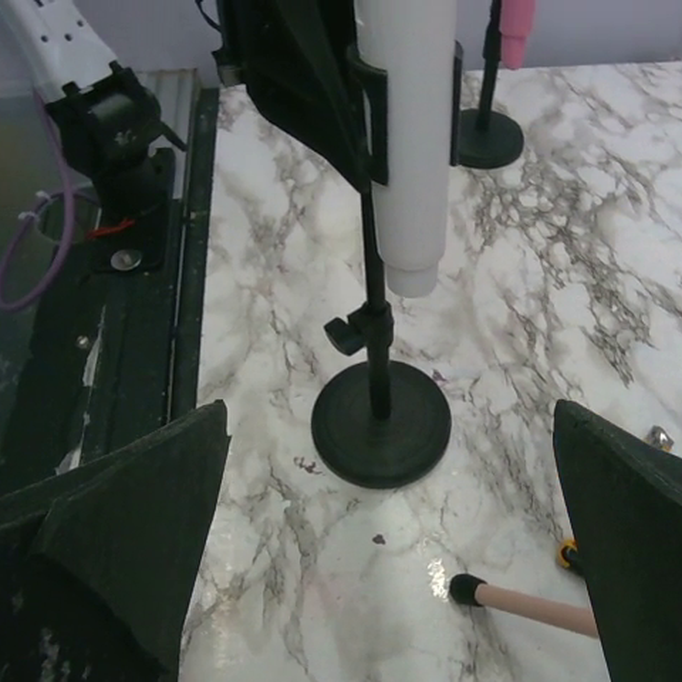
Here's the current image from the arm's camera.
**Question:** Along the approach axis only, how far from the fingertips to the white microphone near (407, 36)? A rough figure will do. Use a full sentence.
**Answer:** The approach-axis offset between the TCP and the white microphone near (407, 36) is 0.10 m.

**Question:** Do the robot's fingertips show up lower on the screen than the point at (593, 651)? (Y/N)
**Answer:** N.

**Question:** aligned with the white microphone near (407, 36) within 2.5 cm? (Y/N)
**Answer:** N.

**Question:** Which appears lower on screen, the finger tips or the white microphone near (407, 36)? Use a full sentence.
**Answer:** In the picture, the finger tips appear lower than the white microphone near (407, 36).

